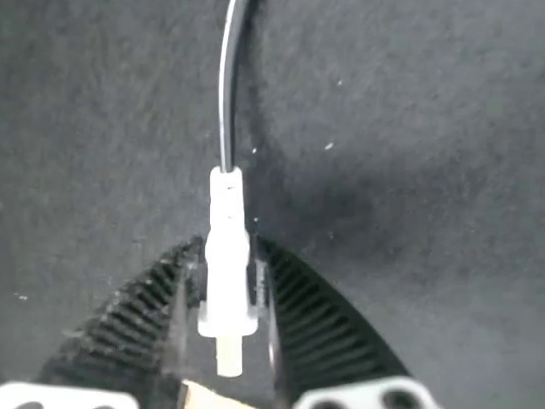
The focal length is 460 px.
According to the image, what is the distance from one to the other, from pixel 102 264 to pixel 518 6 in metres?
0.13

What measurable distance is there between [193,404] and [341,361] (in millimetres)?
127

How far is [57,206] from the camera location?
129 mm

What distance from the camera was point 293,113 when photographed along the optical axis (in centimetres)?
11.1

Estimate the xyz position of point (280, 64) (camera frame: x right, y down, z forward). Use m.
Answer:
(0.002, -0.032, 0.104)

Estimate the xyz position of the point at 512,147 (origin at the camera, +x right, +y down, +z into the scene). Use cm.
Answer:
(5.9, -1.4, 11.5)

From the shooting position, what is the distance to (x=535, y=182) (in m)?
0.12

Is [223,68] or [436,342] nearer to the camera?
[223,68]

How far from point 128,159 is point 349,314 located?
6.8 centimetres

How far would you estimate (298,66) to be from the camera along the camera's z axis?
0.10m

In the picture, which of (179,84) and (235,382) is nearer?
(179,84)

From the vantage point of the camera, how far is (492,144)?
115mm

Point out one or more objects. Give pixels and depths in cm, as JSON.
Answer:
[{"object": "small white two-prong plug", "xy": [227, 279], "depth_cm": 11.9}]

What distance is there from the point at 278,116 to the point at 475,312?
9.2 cm

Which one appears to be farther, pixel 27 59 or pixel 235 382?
pixel 235 382

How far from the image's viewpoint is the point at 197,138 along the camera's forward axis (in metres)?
0.12

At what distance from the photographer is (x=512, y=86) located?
106 millimetres

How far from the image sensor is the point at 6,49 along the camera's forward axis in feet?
0.34
